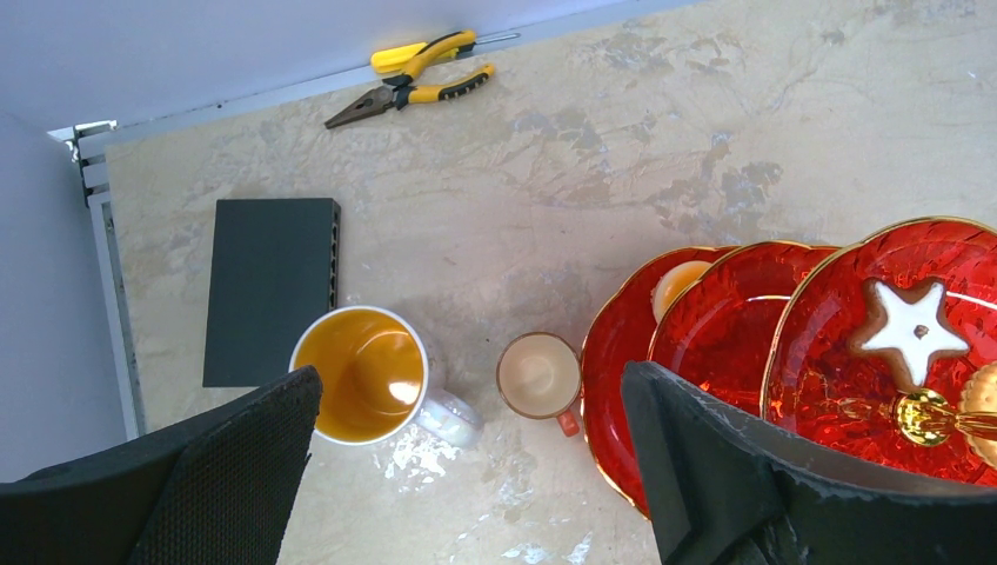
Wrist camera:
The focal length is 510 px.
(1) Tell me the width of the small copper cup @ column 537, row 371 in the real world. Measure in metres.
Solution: 0.062 metres.
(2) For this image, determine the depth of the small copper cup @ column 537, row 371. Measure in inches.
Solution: 15.2 inches.
